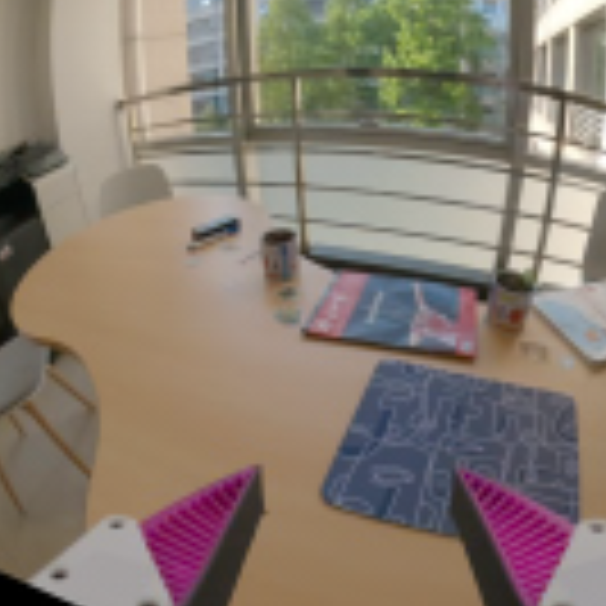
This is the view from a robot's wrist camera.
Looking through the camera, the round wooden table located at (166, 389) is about 58.7 centimetres away.
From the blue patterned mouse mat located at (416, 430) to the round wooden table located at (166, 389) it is 37.7 centimetres.
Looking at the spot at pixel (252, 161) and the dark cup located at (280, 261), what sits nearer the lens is the dark cup located at (280, 261).
